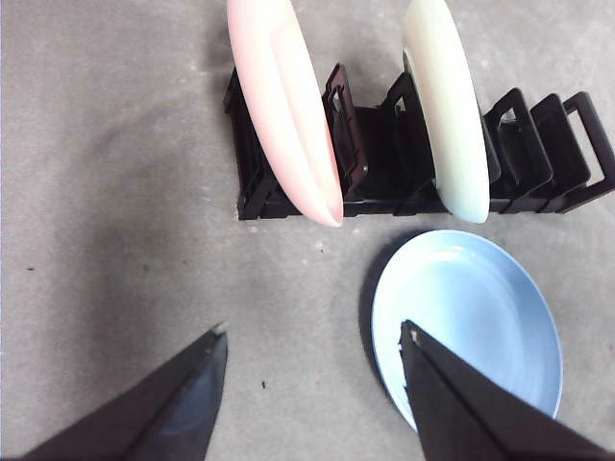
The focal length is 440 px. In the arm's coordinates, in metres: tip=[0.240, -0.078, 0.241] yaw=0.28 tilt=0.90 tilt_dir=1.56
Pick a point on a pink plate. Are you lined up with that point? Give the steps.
Pink plate: pixel (282, 107)
Where the gripper would land, going straight down: (208, 414)
Gap right in the image ≈ 0.002 m
Gap up in the image ≈ 0.142 m
Image right, in the arm's axes = (cos(yaw), sin(yaw)) = (cos(0.28), sin(0.28)) = (0.961, 0.276)
Image up, in the arm's axes = (-sin(yaw), cos(yaw)) = (-0.276, 0.961)
Move = gap right · image right + gap up · image up = 0.002 · (0.961, 0.276) + 0.142 · (-0.276, 0.961) = (-0.037, 0.137) m
New position = tip + move = (0.240, -0.078) + (-0.037, 0.137) = (0.203, 0.059) m
Length of the move = √((-0.037)² + 0.137²) = 0.142 m
Lined up (within 0.02 m)? 0.142 ≥ 0.02, so no
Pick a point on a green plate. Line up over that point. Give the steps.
Green plate: pixel (448, 107)
Where the gripper would land, going straight down: (208, 414)
Gap right in the image ≈ 0.116 m
Gap up in the image ≈ 0.179 m
Image right, in the arm's axes = (cos(yaw), sin(yaw)) = (cos(0.28), sin(0.28)) = (0.961, 0.276)
Image up, in the arm's axes = (-sin(yaw), cos(yaw)) = (-0.276, 0.961)
Move = gap right · image right + gap up · image up = 0.116 · (0.961, 0.276) + 0.179 · (-0.276, 0.961) = (0.062, 0.204) m
New position = tip + move = (0.240, -0.078) + (0.062, 0.204) = (0.302, 0.126) m
Length of the move = √(0.062² + 0.204²) = 0.213 m
Already lined up (within 0.02 m)? 0.213 ≥ 0.02, so no
